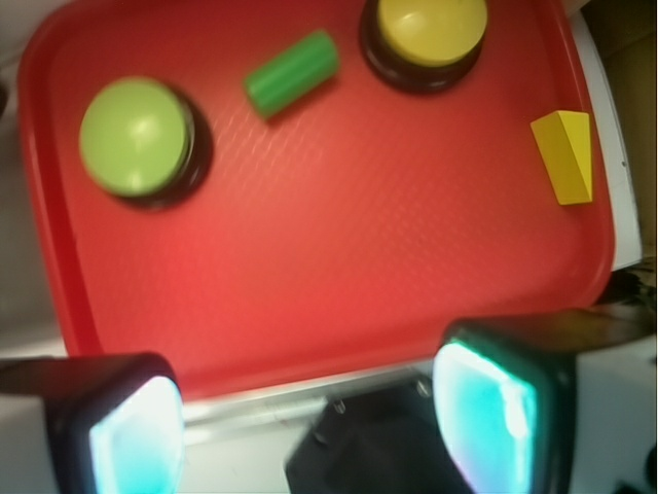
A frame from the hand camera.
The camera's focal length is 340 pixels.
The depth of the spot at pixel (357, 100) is 24.7 cm.
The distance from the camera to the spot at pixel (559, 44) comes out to 23.7 cm.
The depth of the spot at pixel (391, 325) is 24.9 cm.
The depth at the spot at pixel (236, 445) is 25.7 cm.
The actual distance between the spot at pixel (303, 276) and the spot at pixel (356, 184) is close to 7.7 cm.
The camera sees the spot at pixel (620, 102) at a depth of 26.2 cm.
